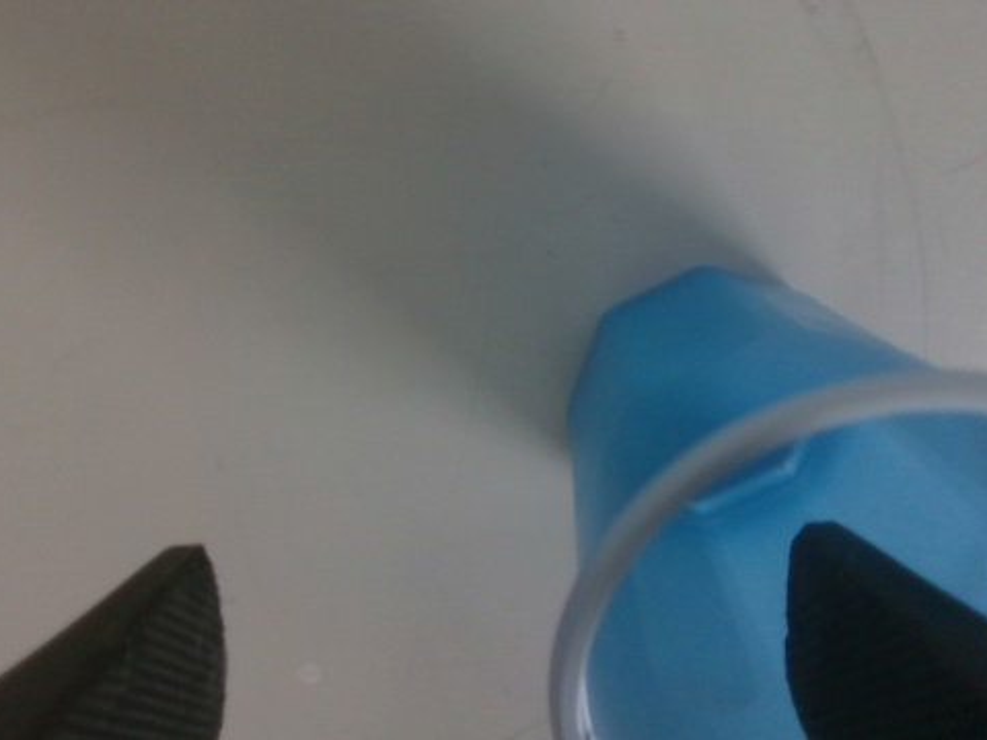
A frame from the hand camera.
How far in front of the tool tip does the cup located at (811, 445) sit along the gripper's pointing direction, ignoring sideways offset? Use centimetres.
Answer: 5.8 cm.
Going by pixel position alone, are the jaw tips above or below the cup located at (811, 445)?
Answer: Below.
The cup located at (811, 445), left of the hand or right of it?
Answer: Right.
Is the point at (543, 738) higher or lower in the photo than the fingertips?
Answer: Lower.
